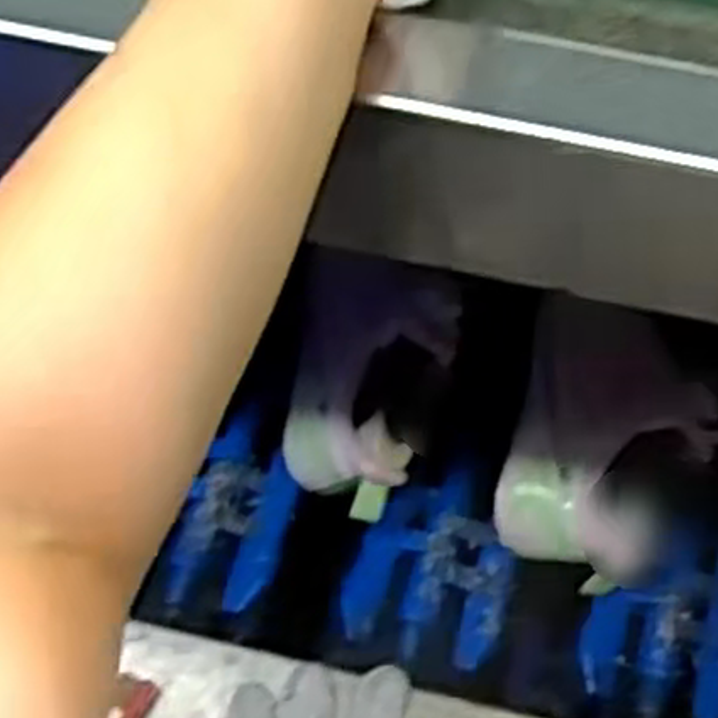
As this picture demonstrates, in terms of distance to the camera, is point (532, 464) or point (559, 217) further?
point (532, 464)

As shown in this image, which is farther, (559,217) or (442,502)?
(442,502)

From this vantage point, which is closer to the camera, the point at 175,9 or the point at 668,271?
the point at 175,9

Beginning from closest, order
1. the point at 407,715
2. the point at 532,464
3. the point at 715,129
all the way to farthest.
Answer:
the point at 715,129
the point at 407,715
the point at 532,464

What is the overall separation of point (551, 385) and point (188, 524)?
0.234m

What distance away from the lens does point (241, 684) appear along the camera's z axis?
679 mm

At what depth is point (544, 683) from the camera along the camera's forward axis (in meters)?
0.915

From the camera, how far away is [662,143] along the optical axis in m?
0.364

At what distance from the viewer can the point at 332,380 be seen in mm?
757

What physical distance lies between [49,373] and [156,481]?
0.125ft

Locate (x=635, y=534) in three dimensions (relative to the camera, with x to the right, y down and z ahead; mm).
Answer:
(162, 103, 715)

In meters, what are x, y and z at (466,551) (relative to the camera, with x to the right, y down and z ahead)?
(0.065, 0.117, 0.747)

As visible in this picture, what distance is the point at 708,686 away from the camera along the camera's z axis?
70.3cm

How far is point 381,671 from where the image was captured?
2.186ft

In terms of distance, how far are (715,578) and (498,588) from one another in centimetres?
13.0

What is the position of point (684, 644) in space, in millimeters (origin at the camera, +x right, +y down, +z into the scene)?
(191, 167, 708)

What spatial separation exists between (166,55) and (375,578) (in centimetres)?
47.7

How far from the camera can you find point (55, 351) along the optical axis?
280 millimetres

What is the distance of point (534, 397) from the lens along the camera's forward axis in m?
0.750

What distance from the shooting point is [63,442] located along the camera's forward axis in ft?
0.907

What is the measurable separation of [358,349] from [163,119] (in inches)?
17.63

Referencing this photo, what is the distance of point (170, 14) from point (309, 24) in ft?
0.117

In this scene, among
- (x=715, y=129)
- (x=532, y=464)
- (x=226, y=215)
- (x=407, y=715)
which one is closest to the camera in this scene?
(x=226, y=215)
